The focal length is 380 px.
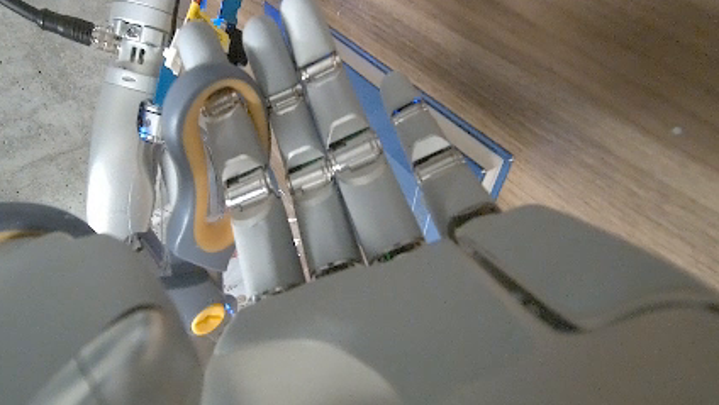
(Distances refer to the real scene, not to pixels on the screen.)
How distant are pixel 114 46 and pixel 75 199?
899 millimetres

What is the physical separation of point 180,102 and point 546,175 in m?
0.172

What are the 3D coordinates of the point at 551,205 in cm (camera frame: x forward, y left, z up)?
(20.6, -8.9, -0.1)

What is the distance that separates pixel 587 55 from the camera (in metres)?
0.162

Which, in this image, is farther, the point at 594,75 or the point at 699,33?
the point at 594,75

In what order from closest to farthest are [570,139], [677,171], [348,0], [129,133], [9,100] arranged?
[677,171] < [570,139] < [129,133] < [348,0] < [9,100]

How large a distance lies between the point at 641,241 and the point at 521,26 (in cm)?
9.4

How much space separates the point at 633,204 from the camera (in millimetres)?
176

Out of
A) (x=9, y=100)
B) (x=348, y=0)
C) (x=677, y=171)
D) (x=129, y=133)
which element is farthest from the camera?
(x=9, y=100)

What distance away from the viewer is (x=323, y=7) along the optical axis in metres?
0.288

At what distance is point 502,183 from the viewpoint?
0.735 feet

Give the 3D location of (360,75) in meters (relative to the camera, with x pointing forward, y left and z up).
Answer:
(0.261, 0.001, 0.081)

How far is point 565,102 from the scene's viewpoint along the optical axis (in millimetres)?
177

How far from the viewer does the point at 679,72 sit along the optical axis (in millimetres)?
145

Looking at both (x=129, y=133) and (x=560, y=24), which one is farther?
(x=129, y=133)

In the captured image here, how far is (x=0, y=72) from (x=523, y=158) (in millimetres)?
904

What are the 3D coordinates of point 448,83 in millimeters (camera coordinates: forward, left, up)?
(223, -47, 61)

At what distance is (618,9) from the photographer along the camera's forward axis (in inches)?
5.84

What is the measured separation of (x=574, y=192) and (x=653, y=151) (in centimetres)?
3.7

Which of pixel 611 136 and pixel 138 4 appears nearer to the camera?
pixel 611 136

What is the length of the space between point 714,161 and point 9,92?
978mm

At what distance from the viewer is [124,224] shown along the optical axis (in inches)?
8.07

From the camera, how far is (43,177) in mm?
781
